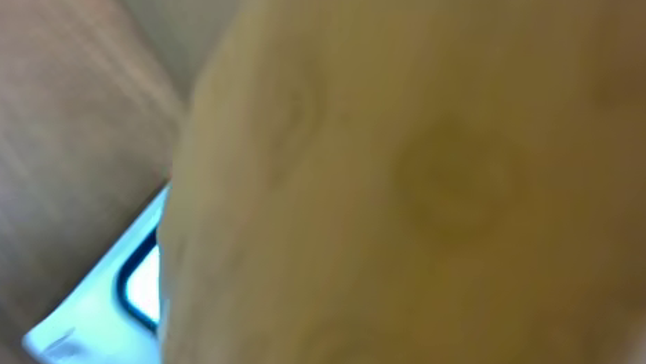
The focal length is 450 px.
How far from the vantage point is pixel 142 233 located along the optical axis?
0.613 ft

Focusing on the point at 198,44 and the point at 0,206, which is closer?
the point at 0,206

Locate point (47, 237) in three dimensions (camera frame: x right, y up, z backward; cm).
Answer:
(-14.6, -3.0, -22.4)

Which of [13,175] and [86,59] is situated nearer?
[13,175]

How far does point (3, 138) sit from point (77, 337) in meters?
0.123

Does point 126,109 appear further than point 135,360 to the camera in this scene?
Yes

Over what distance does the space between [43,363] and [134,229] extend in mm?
89

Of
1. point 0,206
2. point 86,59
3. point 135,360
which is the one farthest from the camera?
point 86,59

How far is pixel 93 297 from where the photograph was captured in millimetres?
174

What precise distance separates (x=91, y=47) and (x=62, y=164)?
0.085 m

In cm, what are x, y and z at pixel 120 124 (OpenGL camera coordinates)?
(-12.8, 3.6, -27.2)

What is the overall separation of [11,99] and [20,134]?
21 mm

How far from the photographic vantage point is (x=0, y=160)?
0.220 metres

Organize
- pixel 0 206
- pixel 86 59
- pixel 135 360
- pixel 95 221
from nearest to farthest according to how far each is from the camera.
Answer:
pixel 135 360 → pixel 0 206 → pixel 95 221 → pixel 86 59

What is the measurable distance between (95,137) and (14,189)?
0.181 feet

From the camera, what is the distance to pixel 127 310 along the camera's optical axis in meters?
0.179

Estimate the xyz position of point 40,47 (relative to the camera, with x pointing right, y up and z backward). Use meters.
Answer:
(-0.171, 0.082, -0.253)

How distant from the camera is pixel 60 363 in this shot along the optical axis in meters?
0.203

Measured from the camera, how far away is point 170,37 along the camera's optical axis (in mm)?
304

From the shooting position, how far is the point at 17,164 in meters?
0.225

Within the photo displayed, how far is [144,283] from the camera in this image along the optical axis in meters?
0.184

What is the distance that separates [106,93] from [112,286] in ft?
0.482

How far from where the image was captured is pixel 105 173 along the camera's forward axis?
10.06 inches
